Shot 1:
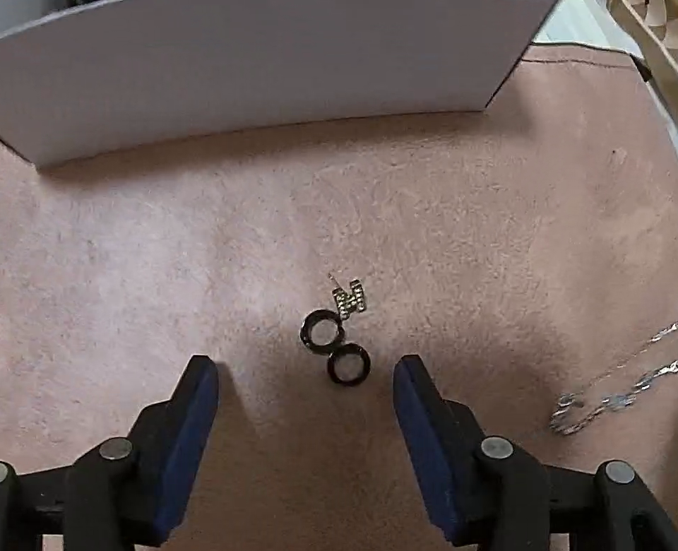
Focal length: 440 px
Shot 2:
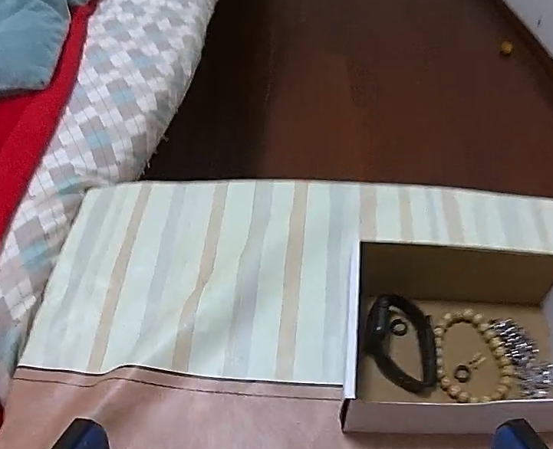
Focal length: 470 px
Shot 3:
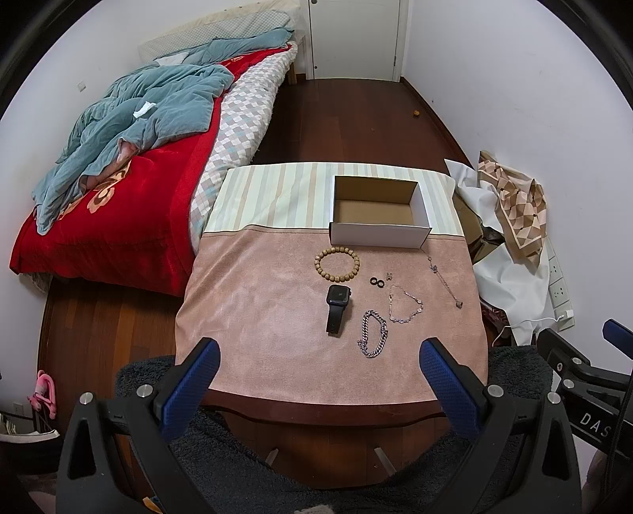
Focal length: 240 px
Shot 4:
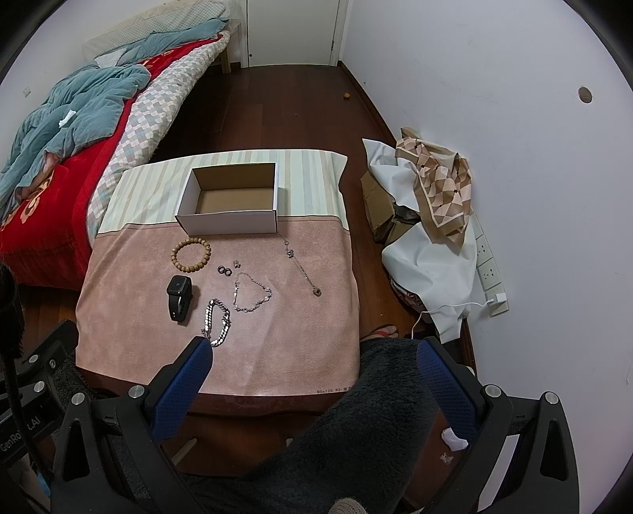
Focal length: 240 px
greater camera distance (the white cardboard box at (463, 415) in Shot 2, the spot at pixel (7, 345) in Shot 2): spot at pixel (7, 345) in Shot 2
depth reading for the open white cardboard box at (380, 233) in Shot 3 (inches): 16.4
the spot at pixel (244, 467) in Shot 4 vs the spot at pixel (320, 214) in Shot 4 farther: spot at pixel (244, 467) in Shot 4
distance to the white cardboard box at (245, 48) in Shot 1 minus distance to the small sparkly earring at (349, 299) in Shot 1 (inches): -1.5
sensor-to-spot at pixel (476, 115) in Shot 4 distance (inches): 22.2
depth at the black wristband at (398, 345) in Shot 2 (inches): 13.7
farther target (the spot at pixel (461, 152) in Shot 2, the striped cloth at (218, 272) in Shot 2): spot at pixel (461, 152) in Shot 2
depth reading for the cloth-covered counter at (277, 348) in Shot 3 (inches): 14.9
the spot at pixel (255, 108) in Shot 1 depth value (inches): 5.2
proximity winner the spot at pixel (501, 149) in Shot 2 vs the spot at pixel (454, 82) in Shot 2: spot at pixel (501, 149) in Shot 2
